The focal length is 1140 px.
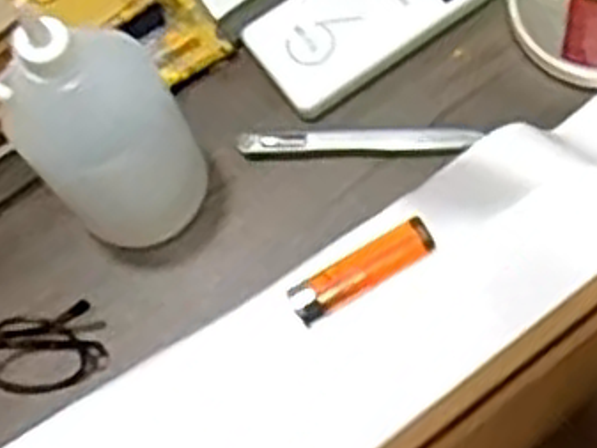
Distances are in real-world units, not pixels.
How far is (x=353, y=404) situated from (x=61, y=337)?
6.20 inches

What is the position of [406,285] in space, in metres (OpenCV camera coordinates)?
(0.059, 0.034, 0.617)

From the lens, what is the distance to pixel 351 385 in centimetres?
61.0

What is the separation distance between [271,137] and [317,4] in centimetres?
8.4

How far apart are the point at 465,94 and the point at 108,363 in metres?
0.246

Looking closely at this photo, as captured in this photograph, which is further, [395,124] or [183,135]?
[395,124]

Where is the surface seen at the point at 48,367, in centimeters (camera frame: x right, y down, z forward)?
(-12.8, 7.4, 62.1)

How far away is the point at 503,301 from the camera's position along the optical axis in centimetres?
60.8

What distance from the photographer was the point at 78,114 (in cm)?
53.9

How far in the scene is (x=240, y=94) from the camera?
66.2 centimetres

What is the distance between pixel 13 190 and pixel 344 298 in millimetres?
199

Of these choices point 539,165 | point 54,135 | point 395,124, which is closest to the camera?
point 54,135

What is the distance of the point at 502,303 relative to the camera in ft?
1.994

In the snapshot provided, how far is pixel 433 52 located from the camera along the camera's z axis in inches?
26.01

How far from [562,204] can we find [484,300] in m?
0.067

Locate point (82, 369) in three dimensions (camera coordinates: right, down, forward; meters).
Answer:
(-0.111, 0.075, 0.618)

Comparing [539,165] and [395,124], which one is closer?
[539,165]

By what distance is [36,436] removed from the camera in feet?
2.012

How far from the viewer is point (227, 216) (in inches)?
25.48

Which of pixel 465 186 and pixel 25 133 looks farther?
pixel 465 186

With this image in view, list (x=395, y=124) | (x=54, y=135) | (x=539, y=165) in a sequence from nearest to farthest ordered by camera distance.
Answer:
(x=54, y=135) < (x=539, y=165) < (x=395, y=124)

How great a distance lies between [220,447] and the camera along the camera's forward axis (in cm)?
60.4

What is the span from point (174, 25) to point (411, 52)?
13.5 cm
